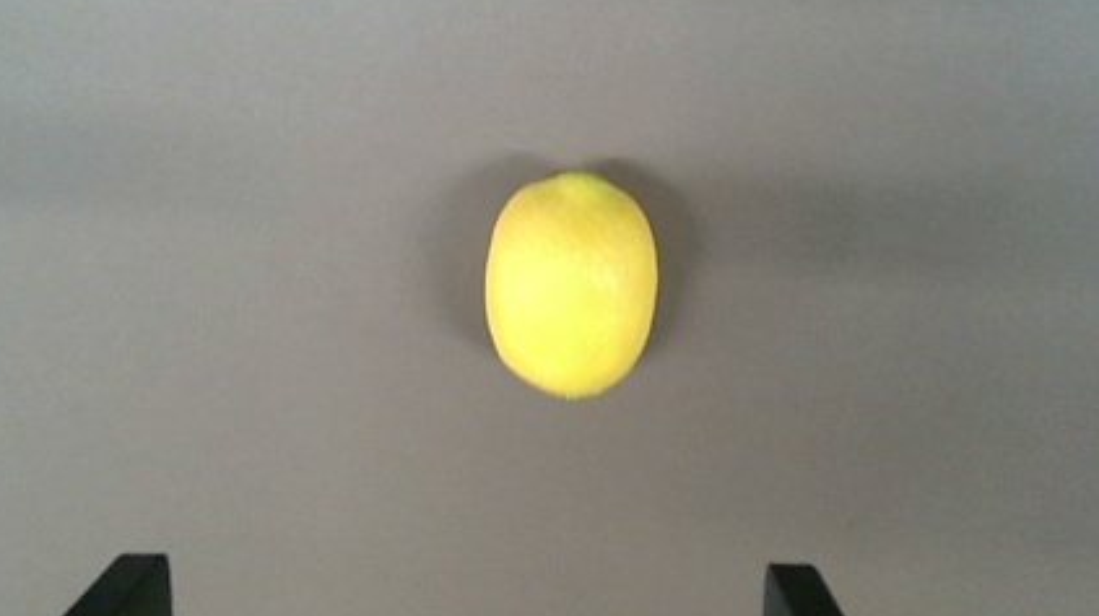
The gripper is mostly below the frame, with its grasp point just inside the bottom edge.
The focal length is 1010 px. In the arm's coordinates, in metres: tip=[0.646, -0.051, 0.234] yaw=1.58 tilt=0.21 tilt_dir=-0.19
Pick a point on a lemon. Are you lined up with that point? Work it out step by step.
Lemon: at (572, 287)
Spot straight below the gripper: (524, 252)
Offset right in the image ≈ 0.016 m
Offset up in the image ≈ -0.011 m
Image right, in the arm's axes = (cos(yaw), sin(yaw)) = (cos(1.58), sin(1.58)) = (-0.009, 1.000)
Image up, in the arm's axes = (-sin(yaw), cos(yaw)) = (-1.000, -0.009)
Move = offset right × image right + offset up × image up = 0.016 × (-0.009, 1.000) + (-0.011) × (-1.000, -0.009) = (0.011, 0.016) m
Target = tip + move = (0.646, -0.051) + (0.011, 0.016) = (0.657, -0.035) m
Distance to move = √(0.011² + 0.016²) = 0.019 m
Lined up (within 0.02 m)? 0.019 < 0.02, so yes
